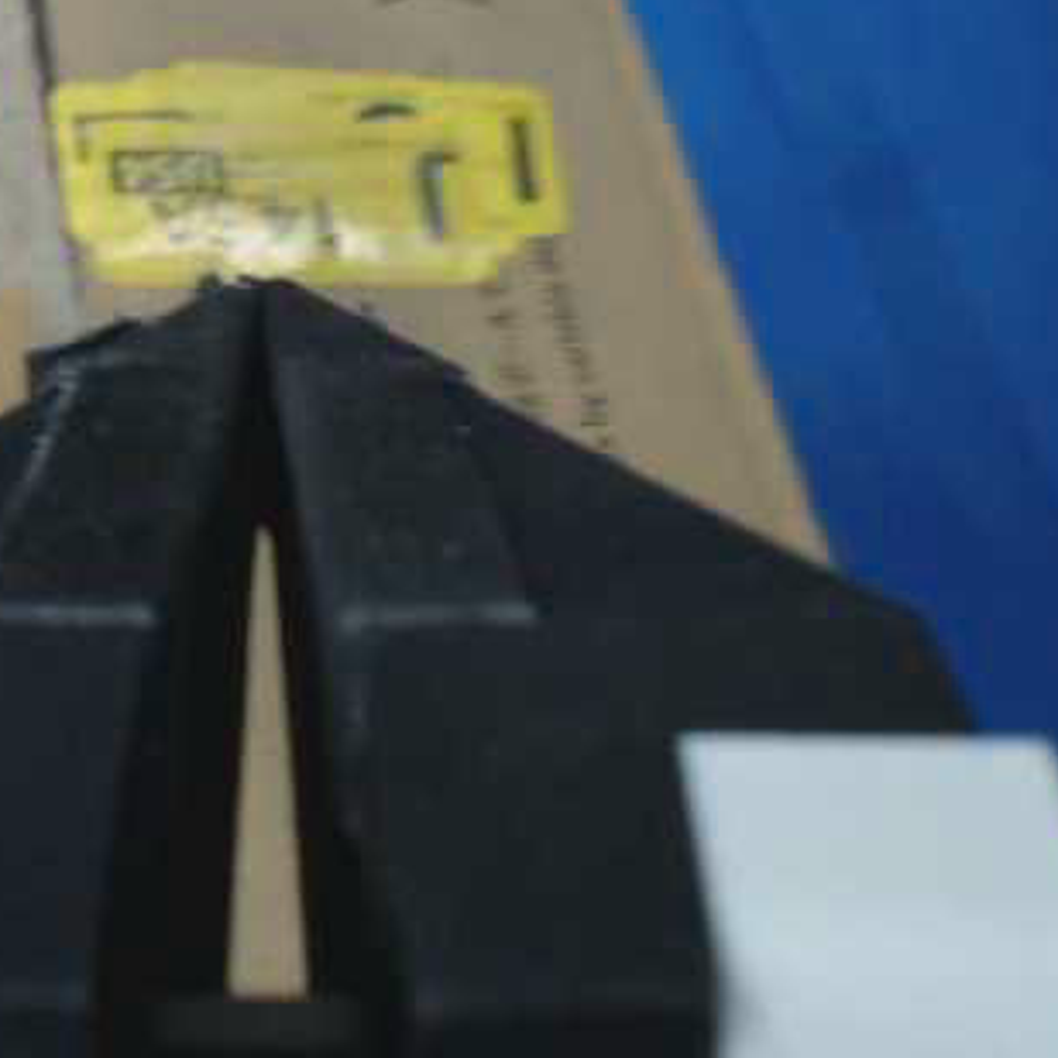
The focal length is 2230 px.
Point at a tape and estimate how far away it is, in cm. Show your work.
Location: (197, 166)
Edges: (60, 176), (562, 170)
Apparent span = √((562 - 60)² + (176 - 170)²) = 502 px
Actual span ≈ 6.2 cm
Distance from the camera = focal length · actual span / apparent span = 2230 · 6.2 / 502 = 27.5 cm
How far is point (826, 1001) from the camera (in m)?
0.079
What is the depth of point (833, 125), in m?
0.428
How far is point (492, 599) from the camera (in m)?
0.100
